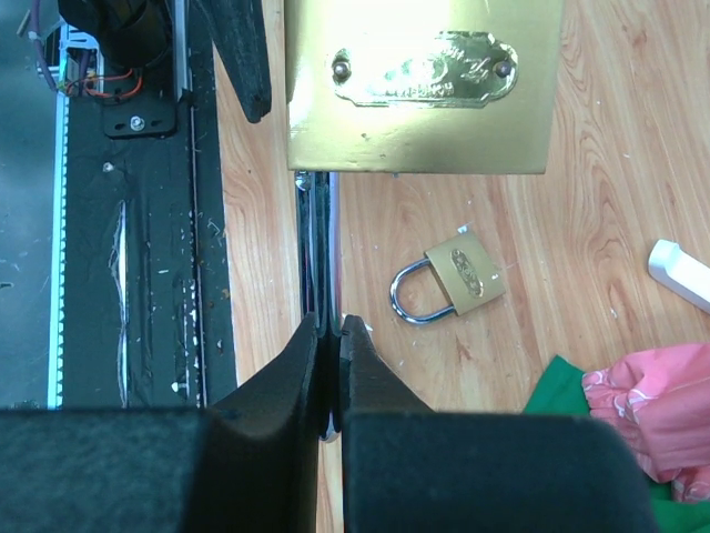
**Could you estimate how far the spot at <606, 107> is from the camera?
A. 13 cm
B. 98 cm
C. 25 cm
D. 50 cm**
D

**Compute the depth of the spot at <488, 213> in camera coordinates.
A. 17 cm
B. 10 cm
C. 46 cm
D. 28 cm**
C

**Checking: how far is the spot at <271, 462> from my camera right now?
A. 5 cm
B. 9 cm**
A

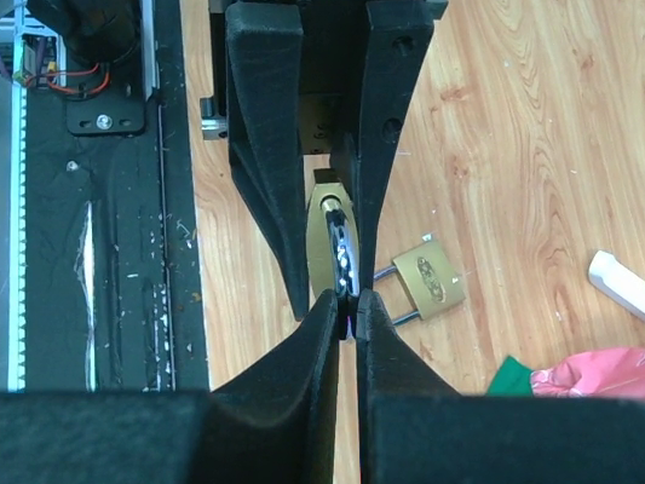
**Could you estimate how far the spot at <528, 202> is from the camera?
A. 54 cm
B. 248 cm
C. 116 cm
D. 25 cm**
A

**Compute the depth of the spot at <0, 199> in camera coordinates.
A. 69 cm
B. 49 cm**
B

**Checking: how far is the spot at <62, 461> from my camera right now?
A. 6 cm
B. 20 cm
C. 11 cm
D. 3 cm**
D

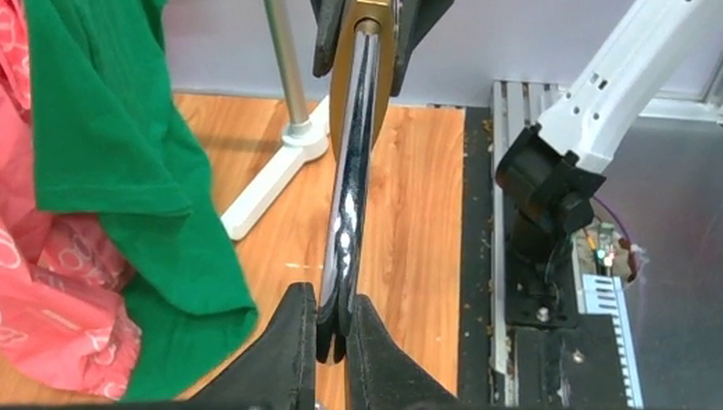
**Could you estimate how far the spot at <100, 206> is from the camera?
A. 42 cm
B. 24 cm**
A

**Compute the depth of the spot at <240, 214> in camera coordinates.
A. 67 cm
B. 103 cm**
A

**Checking: how far is the spot at <157, 299> from my camera right now?
A. 61 cm
B. 108 cm**
A

